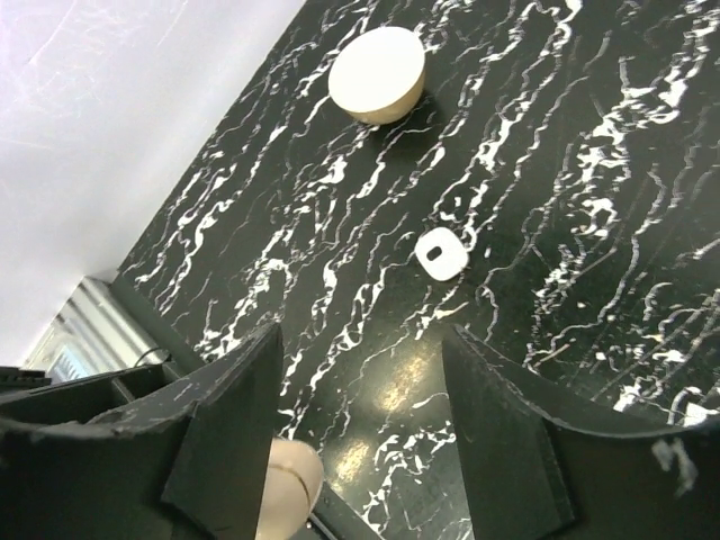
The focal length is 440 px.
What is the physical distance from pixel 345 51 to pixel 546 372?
0.42 meters

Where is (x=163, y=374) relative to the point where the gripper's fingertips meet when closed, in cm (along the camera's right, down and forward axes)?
(-9.2, 2.7, 5.5)

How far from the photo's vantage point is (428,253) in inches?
17.97

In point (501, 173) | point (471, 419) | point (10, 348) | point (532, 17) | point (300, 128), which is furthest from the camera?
point (10, 348)

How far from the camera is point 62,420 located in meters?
0.17

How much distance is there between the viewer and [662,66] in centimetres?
44.4

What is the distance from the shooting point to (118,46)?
1.830 ft

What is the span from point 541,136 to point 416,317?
23.6 centimetres

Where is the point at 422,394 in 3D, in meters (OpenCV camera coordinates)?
(0.058, 0.120, 0.441)

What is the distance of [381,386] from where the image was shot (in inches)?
18.09

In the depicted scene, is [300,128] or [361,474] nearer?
[361,474]

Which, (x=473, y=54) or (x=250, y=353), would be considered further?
(x=473, y=54)

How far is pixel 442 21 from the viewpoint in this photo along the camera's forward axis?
1.855 feet

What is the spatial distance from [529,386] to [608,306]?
0.36 metres

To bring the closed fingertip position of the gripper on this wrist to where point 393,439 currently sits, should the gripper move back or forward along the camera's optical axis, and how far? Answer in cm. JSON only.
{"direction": "forward", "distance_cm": 29.1}

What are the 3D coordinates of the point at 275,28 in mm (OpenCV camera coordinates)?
(-140, -384, 682)

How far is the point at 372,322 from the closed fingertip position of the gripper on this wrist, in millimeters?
336

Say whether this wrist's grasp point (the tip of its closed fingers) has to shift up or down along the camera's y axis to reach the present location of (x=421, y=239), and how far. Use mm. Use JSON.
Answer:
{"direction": "up", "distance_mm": 59}

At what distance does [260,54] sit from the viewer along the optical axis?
68.0 centimetres

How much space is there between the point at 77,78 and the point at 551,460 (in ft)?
2.21

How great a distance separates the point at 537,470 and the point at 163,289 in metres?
0.63

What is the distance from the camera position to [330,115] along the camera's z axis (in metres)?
0.59

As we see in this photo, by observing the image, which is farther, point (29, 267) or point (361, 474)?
point (29, 267)

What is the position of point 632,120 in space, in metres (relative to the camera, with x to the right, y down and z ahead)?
(0.270, -0.155, 0.439)

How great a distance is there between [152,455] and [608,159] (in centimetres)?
48.7

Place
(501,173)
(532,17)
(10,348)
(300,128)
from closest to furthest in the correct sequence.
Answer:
(501,173) < (532,17) < (300,128) < (10,348)

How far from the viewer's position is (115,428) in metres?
0.06
